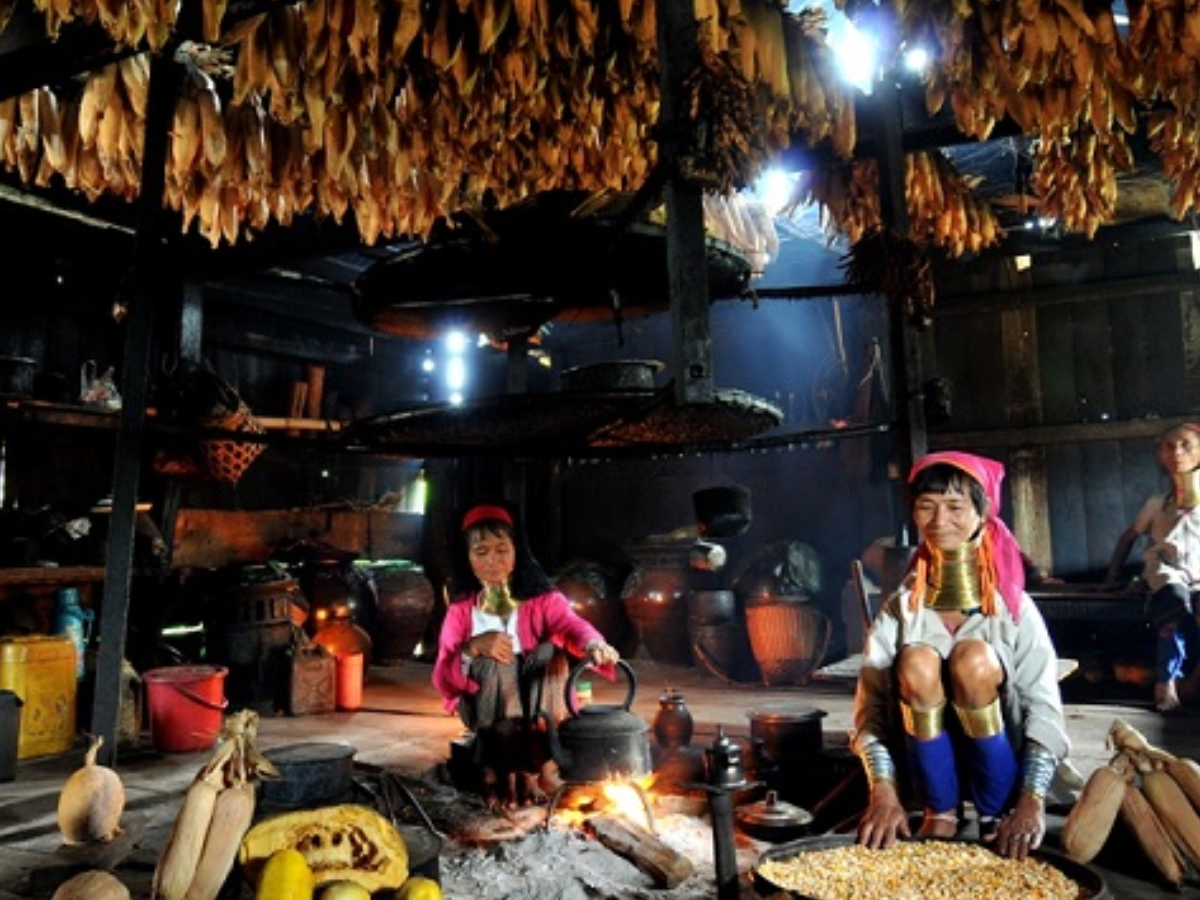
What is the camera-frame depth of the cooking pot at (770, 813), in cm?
343.9
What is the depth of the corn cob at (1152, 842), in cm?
285.0
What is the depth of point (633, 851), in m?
3.271
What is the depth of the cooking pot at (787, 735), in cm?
416.0
